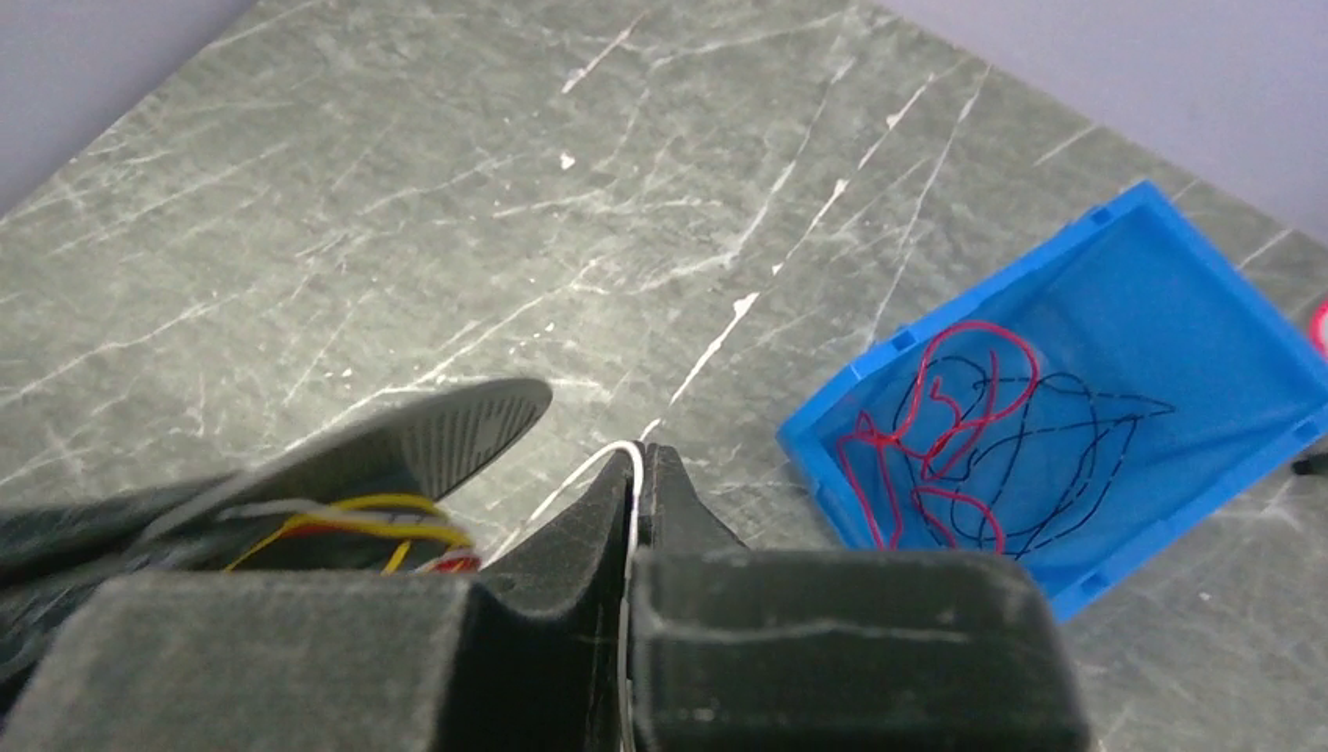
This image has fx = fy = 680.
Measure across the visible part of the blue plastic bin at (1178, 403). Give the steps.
True size ≈ 15.0 cm
Edges: (969, 292), (1156, 553)
Size in pixels = sqrt((1156 - 969)^2 + (553 - 292)^2) = 321 px
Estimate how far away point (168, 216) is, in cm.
51.6
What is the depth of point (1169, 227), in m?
0.363
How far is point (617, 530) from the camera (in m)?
0.092
